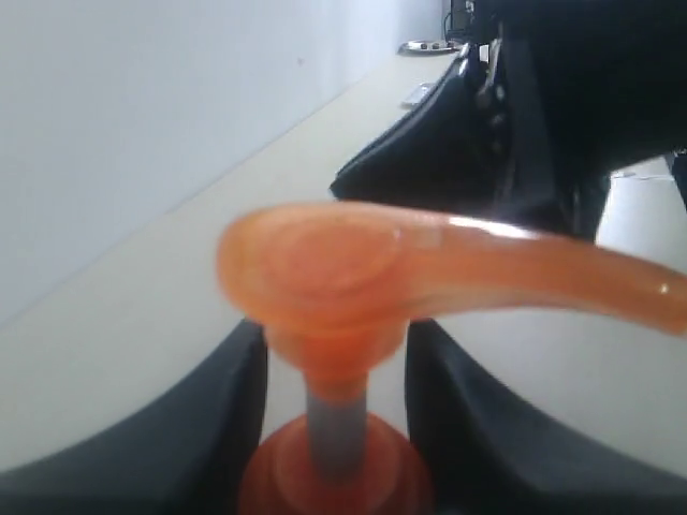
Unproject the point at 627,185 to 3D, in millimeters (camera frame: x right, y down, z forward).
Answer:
(397, -67, 740)

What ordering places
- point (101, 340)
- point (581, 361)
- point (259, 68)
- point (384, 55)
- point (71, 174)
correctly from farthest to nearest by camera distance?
point (384, 55), point (259, 68), point (71, 174), point (101, 340), point (581, 361)

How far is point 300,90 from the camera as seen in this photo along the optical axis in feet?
3.556

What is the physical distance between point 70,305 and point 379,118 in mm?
693

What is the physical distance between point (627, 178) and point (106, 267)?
0.716m

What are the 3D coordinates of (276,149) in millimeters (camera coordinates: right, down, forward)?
(-121, -156, 978)

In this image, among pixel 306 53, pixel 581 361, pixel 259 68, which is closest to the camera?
pixel 581 361

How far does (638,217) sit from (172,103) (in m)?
0.637

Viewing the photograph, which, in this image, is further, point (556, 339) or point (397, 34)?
point (397, 34)

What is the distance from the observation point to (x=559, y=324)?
0.501 metres

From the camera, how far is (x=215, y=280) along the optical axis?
2.016 feet

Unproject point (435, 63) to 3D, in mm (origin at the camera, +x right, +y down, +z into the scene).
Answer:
(255, -462, 1444)

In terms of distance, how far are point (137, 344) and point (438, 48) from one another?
1338 mm

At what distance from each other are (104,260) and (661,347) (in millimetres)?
625

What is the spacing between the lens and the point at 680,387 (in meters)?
0.425

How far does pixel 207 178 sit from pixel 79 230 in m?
0.243

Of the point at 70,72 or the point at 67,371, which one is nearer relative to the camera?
the point at 67,371

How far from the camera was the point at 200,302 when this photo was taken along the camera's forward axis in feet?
1.908

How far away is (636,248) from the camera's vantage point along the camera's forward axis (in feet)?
1.974

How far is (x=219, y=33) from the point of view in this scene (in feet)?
2.730

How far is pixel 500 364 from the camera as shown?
0.463 metres

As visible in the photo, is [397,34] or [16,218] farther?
[397,34]

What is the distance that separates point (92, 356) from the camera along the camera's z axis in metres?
0.520
